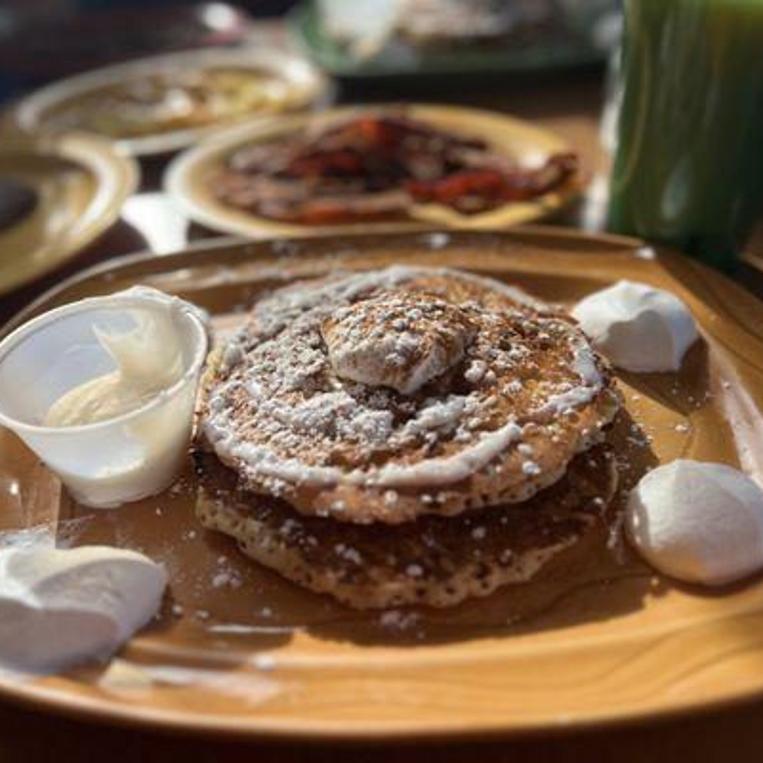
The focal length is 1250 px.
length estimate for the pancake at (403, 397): 129 mm.
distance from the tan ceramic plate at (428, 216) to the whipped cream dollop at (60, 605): 256 mm.
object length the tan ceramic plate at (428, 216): 189 mm.
